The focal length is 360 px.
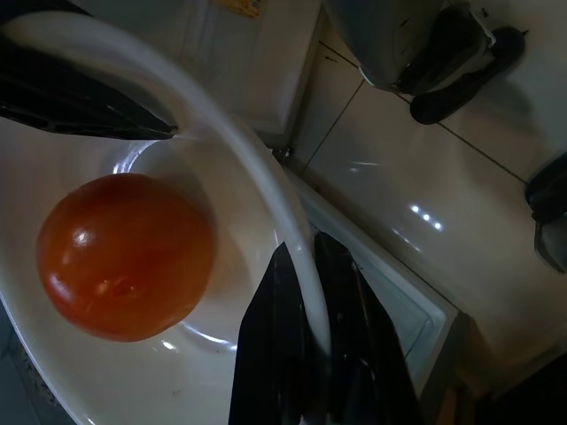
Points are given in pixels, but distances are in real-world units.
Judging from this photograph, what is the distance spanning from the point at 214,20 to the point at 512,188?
1.803ft

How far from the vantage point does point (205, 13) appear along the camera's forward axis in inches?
18.77

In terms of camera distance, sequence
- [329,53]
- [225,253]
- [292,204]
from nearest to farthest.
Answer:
[292,204]
[225,253]
[329,53]

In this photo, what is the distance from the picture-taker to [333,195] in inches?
31.97

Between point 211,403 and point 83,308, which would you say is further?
point 211,403

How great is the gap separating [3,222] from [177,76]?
109mm

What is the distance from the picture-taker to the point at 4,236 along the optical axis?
133 millimetres

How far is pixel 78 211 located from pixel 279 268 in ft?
0.234

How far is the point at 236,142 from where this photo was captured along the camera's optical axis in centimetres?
7.0

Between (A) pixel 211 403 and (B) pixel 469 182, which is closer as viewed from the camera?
(A) pixel 211 403

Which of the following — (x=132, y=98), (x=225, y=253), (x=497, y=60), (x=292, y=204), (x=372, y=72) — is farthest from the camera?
(x=497, y=60)

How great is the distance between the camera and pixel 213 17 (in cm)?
47.6

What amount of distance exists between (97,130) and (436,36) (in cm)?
29.1

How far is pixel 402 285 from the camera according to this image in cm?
66.4

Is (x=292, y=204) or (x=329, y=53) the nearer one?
(x=292, y=204)

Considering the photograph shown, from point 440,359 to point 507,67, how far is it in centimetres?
47.8

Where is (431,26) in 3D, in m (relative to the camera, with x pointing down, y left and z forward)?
(-0.146, -0.115, 0.284)

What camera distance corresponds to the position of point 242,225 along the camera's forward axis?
0.127 meters

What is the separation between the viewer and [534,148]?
23.57 inches

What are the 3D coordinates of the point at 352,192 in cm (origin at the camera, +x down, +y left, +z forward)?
(-4.1, -14.3, 79.0)

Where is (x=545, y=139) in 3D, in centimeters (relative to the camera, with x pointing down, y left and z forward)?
(-11.8, -42.4, 59.0)

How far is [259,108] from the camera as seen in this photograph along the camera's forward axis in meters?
0.733

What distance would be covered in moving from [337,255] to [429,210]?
2.229 ft
